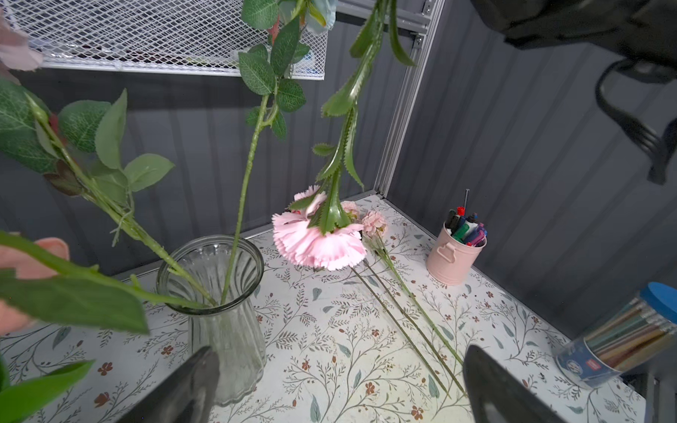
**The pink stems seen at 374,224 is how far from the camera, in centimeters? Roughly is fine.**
65 centimeters from the camera.

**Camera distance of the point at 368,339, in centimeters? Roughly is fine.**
Around 45 centimeters.

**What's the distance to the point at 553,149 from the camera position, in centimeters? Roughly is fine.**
Close to 52 centimeters.

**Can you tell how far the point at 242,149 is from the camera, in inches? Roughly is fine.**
Looks like 20 inches.

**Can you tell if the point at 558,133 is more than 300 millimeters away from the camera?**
Yes

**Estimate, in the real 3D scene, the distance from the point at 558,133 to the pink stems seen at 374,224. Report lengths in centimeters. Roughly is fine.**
It's about 42 centimeters.

